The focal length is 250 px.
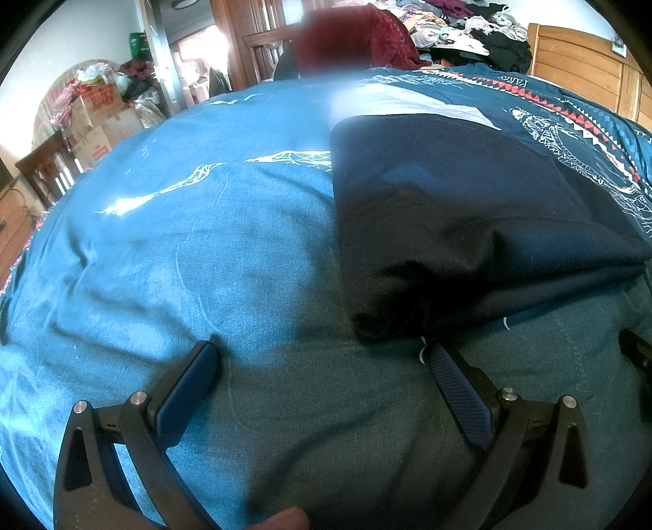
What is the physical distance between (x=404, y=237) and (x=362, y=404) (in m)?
0.061

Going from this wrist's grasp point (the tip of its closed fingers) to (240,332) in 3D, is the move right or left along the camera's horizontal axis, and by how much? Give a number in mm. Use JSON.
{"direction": "left", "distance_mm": 36}

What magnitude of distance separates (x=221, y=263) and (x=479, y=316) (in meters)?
0.129

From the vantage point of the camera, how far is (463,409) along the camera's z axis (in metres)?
0.062

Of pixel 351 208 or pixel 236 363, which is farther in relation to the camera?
pixel 351 208

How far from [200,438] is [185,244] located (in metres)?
0.119

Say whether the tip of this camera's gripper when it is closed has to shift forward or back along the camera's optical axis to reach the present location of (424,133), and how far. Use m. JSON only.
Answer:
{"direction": "forward", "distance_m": 0.031}

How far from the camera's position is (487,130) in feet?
0.574

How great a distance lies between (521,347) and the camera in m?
0.077

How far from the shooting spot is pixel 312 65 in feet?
3.510

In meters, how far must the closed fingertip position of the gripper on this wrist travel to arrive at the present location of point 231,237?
0.080

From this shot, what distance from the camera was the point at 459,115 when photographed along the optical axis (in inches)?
8.63

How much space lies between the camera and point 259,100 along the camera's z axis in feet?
1.601

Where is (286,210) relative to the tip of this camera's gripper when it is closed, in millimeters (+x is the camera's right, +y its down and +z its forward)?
(-24, -73, 22)

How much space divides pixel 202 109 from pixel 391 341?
2.586 feet

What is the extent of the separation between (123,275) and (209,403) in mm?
121

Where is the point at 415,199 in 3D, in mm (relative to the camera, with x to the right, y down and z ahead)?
(41, -32, 105)

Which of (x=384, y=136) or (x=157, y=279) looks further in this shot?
(x=384, y=136)

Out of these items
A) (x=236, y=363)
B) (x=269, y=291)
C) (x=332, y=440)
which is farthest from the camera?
(x=269, y=291)

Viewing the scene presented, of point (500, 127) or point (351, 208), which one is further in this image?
point (500, 127)

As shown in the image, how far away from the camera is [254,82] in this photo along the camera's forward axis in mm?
1493

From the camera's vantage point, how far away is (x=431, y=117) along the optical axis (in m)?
0.193

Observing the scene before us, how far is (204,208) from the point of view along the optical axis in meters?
0.171

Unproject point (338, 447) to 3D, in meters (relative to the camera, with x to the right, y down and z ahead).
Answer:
(0.005, 0.058, 0.068)

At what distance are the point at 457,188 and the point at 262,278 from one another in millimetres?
108

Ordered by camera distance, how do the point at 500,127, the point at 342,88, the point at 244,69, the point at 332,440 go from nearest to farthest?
the point at 332,440 < the point at 500,127 < the point at 342,88 < the point at 244,69

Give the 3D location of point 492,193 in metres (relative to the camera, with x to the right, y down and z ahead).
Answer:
(0.087, -0.040, 0.104)
